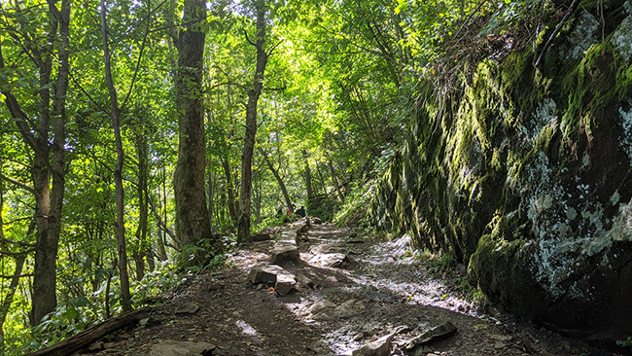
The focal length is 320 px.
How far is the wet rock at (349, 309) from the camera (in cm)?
439.8
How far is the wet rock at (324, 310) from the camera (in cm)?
447.5
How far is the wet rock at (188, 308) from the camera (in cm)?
457.4
